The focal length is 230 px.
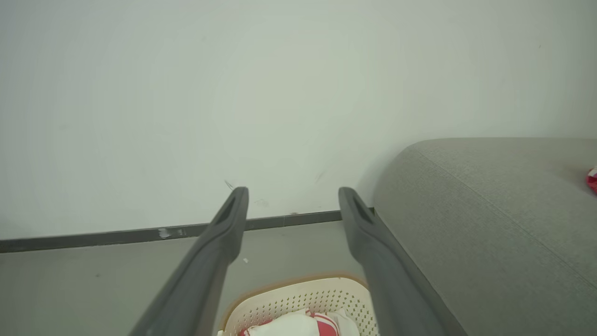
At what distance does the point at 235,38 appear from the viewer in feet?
1.37

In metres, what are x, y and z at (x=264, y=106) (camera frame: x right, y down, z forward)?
(-0.074, -0.119, 0.499)

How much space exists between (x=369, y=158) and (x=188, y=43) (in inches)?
20.02

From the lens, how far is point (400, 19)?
0.46 meters

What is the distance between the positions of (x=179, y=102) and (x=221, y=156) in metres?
0.15

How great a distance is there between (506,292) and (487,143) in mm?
343

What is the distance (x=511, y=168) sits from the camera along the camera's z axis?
16.95 inches

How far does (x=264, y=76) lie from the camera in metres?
0.47

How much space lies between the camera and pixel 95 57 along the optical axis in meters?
0.38

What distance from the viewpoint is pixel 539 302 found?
0.29 m

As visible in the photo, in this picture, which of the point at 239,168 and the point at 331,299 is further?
the point at 239,168

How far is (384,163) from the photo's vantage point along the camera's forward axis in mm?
668

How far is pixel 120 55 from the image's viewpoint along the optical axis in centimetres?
39.0

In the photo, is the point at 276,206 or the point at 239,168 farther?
the point at 276,206

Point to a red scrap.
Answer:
[593, 179]

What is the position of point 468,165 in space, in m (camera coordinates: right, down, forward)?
(0.344, 0.009, 0.454)

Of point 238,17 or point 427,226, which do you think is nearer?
point 238,17

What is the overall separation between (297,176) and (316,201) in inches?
4.85
